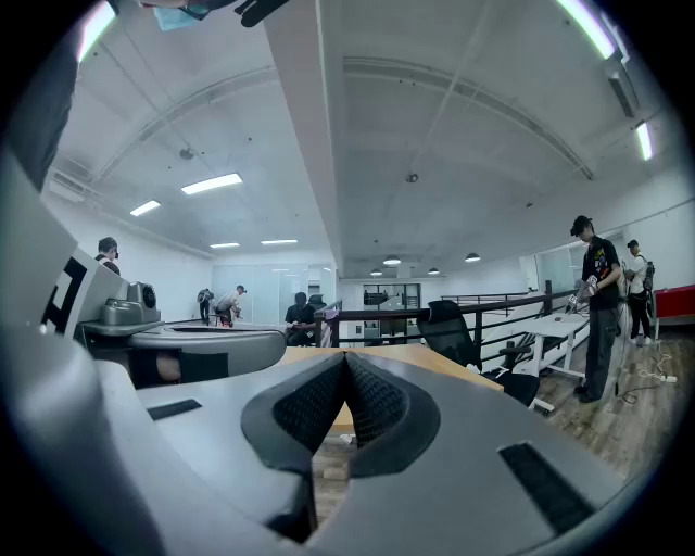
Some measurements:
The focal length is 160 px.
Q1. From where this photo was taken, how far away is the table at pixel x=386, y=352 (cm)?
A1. 107.1

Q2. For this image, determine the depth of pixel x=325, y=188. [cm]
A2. 152.3

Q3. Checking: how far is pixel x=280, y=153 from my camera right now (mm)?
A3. 2390

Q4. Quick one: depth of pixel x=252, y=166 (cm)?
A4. 256.5

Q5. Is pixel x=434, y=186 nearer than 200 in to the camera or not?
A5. Yes.

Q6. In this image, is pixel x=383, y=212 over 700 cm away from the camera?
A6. No.

